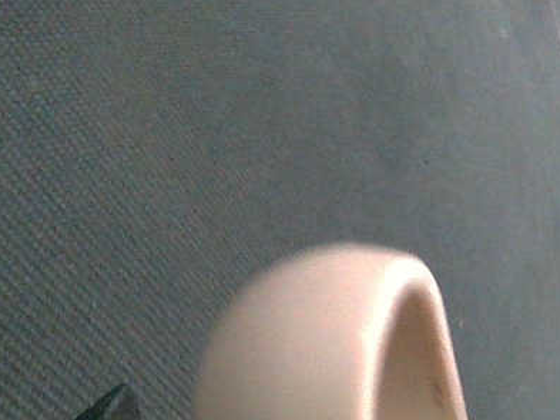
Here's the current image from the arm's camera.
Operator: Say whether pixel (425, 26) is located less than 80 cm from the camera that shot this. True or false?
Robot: True
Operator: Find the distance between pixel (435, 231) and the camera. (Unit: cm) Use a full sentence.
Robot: Pixel (435, 231) sits 31.5 cm from the camera.
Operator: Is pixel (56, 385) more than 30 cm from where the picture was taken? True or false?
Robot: False
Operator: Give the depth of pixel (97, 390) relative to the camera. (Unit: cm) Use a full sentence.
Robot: The camera is separated from pixel (97, 390) by 12.7 cm.
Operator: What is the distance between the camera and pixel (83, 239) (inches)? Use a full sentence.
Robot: The camera is separated from pixel (83, 239) by 5.5 in.
